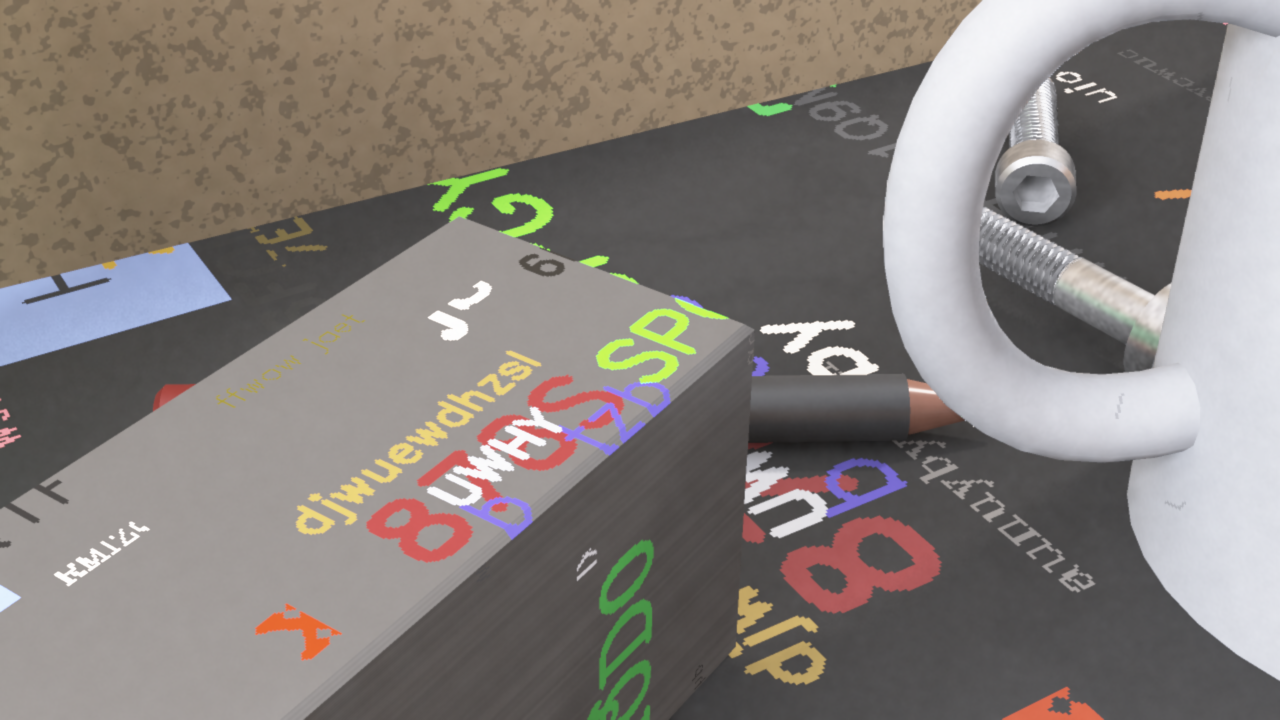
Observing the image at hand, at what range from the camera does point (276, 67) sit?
10.35 inches

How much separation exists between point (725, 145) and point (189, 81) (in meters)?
0.091

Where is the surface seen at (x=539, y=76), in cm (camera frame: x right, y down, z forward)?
(-1.6, -4.6, 28.7)

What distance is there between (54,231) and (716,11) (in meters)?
0.114

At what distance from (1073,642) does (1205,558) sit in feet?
0.058

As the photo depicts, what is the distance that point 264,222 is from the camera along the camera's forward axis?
0.275 m

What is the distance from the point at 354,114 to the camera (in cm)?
27.3

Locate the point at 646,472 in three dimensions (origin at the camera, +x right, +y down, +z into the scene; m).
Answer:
(0.001, 0.011, 0.164)

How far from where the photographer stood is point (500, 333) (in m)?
0.171

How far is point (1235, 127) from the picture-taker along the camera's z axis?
18.2cm

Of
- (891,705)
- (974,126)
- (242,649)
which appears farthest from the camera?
(891,705)

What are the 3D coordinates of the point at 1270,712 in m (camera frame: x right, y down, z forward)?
(0.069, 0.038, 0.192)

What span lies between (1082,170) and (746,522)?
110 millimetres

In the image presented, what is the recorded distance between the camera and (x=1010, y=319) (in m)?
0.256

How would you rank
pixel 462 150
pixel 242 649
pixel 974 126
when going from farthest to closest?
1. pixel 462 150
2. pixel 974 126
3. pixel 242 649

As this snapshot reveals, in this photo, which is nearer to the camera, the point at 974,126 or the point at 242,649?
the point at 242,649

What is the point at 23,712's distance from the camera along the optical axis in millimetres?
129

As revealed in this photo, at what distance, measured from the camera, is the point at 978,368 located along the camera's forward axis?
18.8 centimetres

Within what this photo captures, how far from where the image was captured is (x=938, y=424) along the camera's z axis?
229 millimetres

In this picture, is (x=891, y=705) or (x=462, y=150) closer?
(x=891, y=705)

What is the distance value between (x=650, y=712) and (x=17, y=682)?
72 mm

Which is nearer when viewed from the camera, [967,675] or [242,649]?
[242,649]

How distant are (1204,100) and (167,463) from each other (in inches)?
8.77
